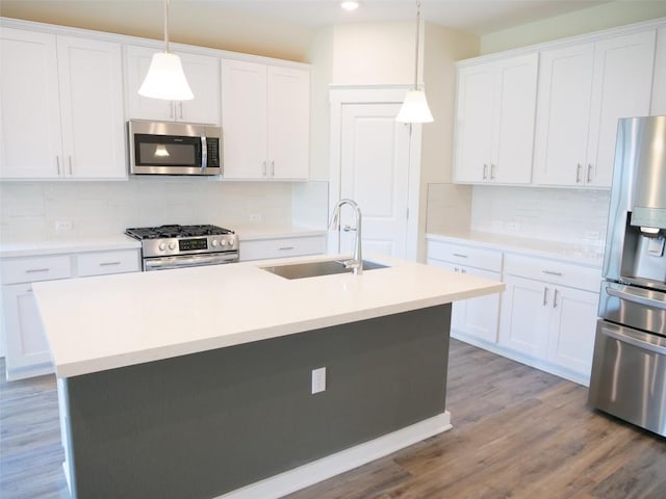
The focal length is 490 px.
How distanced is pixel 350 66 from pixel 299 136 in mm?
794

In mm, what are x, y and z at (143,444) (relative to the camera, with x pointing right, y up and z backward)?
(-741, -761, -1906)

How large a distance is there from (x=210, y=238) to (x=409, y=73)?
2.23 meters

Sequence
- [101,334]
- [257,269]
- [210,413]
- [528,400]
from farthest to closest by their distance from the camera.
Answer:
[528,400] > [257,269] > [210,413] > [101,334]

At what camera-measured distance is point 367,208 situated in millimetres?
4527

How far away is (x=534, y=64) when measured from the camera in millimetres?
3936

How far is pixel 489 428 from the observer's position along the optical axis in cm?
291

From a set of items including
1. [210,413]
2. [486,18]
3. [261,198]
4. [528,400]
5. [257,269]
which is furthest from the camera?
[261,198]

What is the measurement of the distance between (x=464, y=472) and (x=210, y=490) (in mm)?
1256

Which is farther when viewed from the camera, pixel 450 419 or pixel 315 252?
pixel 315 252

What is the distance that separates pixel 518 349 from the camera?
3908 mm

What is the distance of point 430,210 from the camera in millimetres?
4547

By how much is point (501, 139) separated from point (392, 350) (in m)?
2.47

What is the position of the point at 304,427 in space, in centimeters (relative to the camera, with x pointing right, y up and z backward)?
(-14, -86, -236)

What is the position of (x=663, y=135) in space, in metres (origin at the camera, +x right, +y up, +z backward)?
(1.84, 0.63, -2.72)

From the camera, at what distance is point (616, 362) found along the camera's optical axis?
9.87 feet

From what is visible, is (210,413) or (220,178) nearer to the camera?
(210,413)

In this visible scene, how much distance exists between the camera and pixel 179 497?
2.03m

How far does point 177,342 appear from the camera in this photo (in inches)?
63.7

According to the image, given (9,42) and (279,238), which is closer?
(9,42)

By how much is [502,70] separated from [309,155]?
1.87 metres

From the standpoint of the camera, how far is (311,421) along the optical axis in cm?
238

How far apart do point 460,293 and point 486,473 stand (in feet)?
3.08
